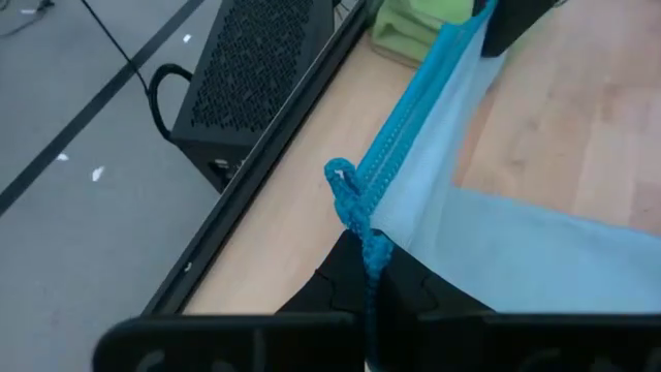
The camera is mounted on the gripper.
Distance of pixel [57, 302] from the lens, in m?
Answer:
1.103
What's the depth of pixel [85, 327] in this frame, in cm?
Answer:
107.1
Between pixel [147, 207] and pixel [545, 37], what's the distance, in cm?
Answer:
128.3
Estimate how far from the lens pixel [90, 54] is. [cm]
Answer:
153.8
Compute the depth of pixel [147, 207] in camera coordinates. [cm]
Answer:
122.7
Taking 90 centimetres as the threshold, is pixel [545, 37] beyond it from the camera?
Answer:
No
